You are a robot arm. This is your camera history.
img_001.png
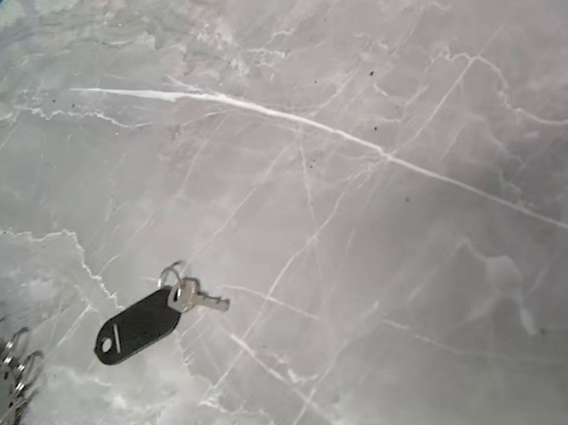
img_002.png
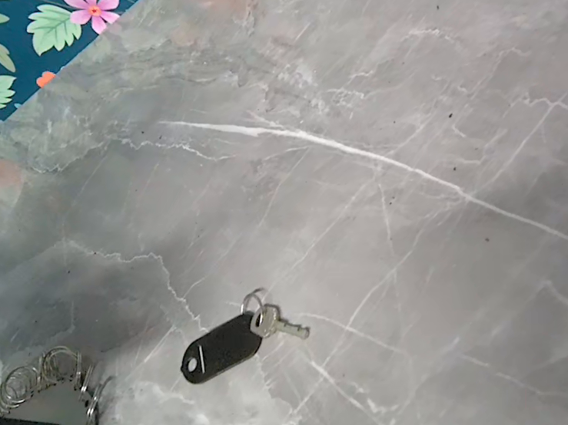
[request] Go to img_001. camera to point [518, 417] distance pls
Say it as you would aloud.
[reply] fifteen centimetres
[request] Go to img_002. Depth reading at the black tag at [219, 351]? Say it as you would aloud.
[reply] twenty-seven centimetres
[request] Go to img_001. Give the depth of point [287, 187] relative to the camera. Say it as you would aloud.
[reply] twenty-three centimetres
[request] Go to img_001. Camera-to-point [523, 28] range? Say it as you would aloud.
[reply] eighteen centimetres
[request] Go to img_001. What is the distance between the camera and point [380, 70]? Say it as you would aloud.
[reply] twenty-two centimetres
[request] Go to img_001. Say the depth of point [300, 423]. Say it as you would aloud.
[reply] twenty centimetres
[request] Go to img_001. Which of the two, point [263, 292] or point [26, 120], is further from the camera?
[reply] point [26, 120]
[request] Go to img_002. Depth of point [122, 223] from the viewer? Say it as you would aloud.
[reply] forty centimetres
